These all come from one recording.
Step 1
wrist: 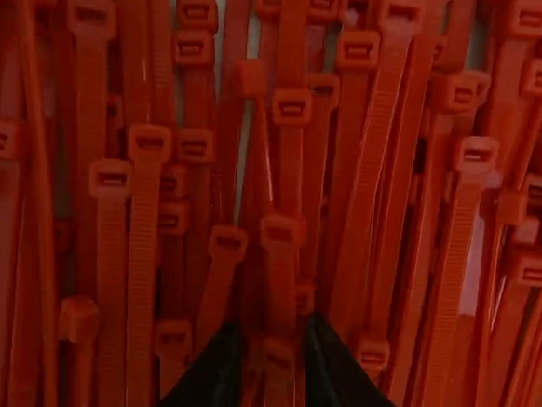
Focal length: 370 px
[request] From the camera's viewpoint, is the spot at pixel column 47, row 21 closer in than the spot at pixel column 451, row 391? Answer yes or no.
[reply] Yes
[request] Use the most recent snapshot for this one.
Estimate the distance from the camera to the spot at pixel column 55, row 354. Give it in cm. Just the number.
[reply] 9.2
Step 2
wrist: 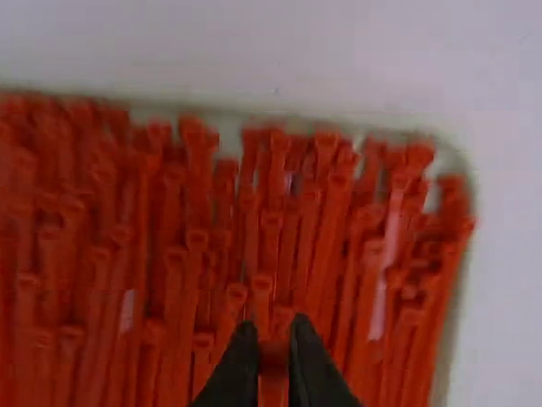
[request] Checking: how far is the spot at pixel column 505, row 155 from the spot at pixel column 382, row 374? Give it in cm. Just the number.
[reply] 12.5
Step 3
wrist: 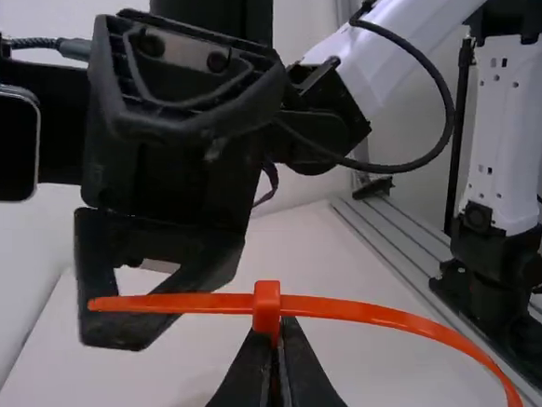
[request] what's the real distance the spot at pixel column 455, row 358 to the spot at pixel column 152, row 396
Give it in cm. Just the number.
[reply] 41.6
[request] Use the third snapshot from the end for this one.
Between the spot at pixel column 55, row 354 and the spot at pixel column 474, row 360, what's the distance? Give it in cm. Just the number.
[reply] 11.4
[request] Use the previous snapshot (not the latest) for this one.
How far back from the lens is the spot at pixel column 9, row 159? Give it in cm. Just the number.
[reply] 15.5
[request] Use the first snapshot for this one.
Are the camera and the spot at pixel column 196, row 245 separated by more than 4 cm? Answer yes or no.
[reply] Yes
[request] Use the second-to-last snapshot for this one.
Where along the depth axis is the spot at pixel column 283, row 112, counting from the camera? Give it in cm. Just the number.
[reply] 16.5
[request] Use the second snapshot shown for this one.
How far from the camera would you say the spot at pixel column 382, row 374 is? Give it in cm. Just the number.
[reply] 17.3
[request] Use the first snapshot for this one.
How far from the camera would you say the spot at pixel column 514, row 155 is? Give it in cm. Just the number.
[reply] 9.7
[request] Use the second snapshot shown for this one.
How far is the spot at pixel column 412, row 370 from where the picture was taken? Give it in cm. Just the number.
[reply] 17.6
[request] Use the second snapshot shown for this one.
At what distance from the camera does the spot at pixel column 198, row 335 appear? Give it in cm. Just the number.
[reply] 16.6
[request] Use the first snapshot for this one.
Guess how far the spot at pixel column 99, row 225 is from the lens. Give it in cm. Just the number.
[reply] 8.8
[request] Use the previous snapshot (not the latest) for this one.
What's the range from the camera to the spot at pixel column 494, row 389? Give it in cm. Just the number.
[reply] 19.0
